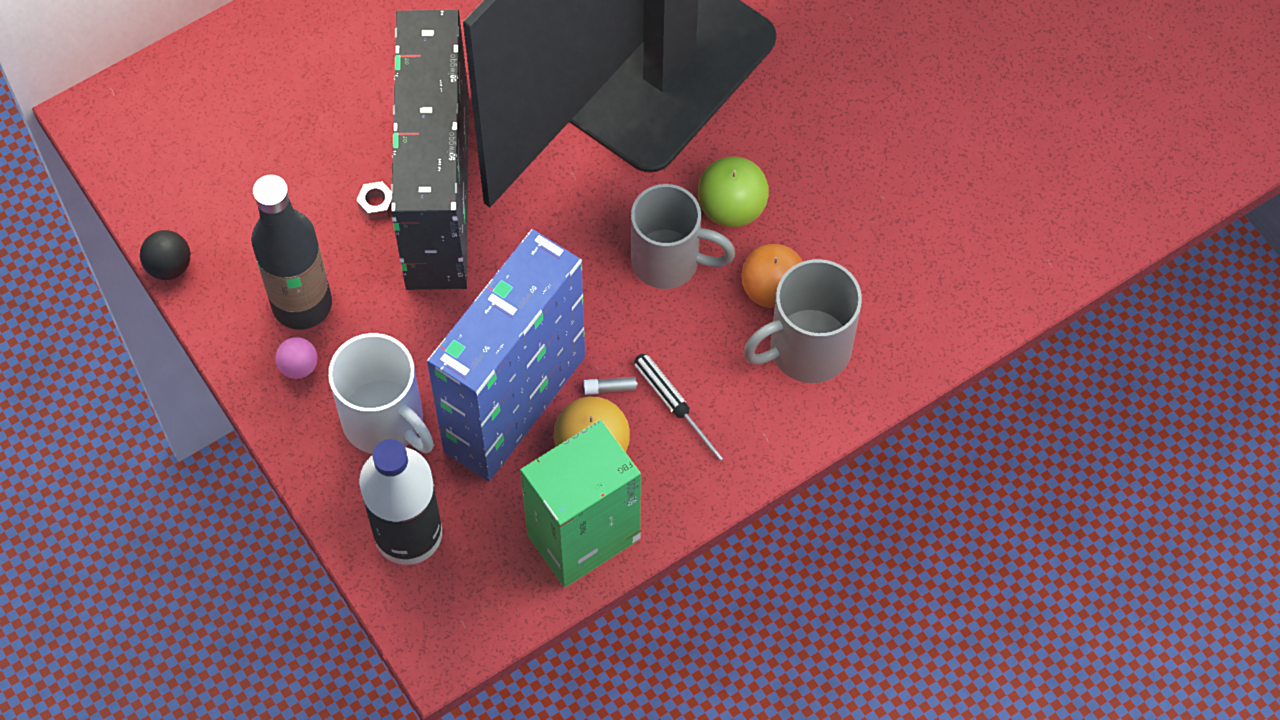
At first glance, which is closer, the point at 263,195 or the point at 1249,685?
the point at 263,195

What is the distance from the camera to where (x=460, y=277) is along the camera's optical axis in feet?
7.830

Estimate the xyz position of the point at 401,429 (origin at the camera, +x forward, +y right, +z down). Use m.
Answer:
(2.302, -0.224, 0.065)

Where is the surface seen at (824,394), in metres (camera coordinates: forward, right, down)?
(2.366, 0.178, 0.033)

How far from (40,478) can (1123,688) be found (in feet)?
4.858

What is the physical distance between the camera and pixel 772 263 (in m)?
2.359

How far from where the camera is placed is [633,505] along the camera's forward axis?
2.209 m

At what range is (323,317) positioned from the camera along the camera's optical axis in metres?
2.392

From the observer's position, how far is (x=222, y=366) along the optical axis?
2375mm

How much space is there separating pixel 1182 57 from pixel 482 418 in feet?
2.801

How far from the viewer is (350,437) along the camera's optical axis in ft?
7.637

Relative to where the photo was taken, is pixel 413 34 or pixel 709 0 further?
pixel 709 0

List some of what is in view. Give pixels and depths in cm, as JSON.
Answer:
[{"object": "box", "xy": [430, 149], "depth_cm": 228.6}, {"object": "bottle", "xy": [401, 503], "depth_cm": 216.4}]

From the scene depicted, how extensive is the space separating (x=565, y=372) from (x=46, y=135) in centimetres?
60.9

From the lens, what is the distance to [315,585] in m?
3.281

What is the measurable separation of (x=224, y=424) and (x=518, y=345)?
4.158ft

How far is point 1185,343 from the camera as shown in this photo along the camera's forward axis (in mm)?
3433

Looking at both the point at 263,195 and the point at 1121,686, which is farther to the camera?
the point at 1121,686
